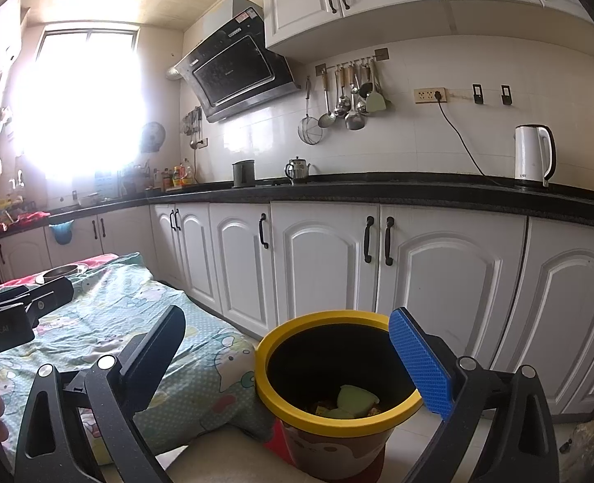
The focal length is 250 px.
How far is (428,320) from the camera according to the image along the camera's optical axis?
603 millimetres

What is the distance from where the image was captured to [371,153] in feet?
3.828

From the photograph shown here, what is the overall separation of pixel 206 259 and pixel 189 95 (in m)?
1.846

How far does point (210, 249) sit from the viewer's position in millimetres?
1198

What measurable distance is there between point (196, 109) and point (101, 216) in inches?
51.64

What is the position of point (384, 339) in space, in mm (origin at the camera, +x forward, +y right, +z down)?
(422, 162, 181)

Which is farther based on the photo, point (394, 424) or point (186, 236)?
point (186, 236)

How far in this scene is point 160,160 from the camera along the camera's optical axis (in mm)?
2079

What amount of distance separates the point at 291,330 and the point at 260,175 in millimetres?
1382

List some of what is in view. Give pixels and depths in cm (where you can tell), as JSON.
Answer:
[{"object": "pale cushion", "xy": [240, 471]}, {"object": "white kettle", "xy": [533, 155]}, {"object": "yellow-rimmed trash bin", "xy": [330, 389], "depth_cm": 47.3}]

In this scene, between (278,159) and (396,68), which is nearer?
(396,68)

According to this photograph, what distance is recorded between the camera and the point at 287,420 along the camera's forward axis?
0.239m

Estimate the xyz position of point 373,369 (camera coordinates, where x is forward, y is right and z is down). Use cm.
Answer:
(43.7, 15.3, 25.3)

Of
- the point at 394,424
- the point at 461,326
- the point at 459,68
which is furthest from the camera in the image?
the point at 459,68

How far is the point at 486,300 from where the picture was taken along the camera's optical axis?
490mm

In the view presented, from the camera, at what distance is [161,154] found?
6.846ft

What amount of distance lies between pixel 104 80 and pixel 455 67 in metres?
2.768

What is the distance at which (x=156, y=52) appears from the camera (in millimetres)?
1815
